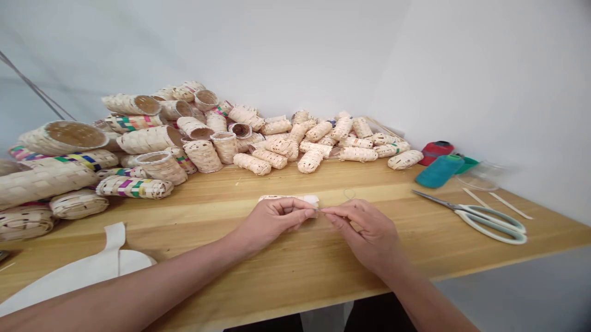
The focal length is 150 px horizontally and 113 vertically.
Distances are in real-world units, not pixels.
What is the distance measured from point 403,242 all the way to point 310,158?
29.5cm

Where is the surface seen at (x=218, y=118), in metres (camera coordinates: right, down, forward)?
(-0.245, -0.210, 0.472)

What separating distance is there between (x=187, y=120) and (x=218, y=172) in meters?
0.203

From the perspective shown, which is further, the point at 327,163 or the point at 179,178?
the point at 327,163

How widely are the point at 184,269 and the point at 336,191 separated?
301mm

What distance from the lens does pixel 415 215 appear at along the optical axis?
29.4cm

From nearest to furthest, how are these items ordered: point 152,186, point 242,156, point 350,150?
point 152,186 < point 242,156 < point 350,150

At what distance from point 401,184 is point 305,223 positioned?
11.49 inches

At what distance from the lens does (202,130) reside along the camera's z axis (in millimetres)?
445

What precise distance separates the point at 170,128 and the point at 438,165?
0.684 metres

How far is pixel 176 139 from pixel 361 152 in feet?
1.793

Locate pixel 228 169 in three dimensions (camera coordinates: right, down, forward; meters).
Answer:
(-0.198, 0.011, 0.439)

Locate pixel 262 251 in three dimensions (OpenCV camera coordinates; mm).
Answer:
(-49, 175, 226)

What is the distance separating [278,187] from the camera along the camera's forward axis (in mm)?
364

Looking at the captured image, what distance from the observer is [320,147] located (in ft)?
1.549

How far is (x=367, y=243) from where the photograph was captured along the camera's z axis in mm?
172

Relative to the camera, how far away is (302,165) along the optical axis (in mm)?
394

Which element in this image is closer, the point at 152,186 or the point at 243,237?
the point at 243,237

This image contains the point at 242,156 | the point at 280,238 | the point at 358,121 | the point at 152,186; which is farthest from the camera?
the point at 358,121

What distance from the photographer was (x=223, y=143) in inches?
15.64

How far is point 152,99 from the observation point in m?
0.375

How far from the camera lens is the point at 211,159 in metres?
0.396

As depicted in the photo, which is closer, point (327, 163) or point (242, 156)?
point (242, 156)
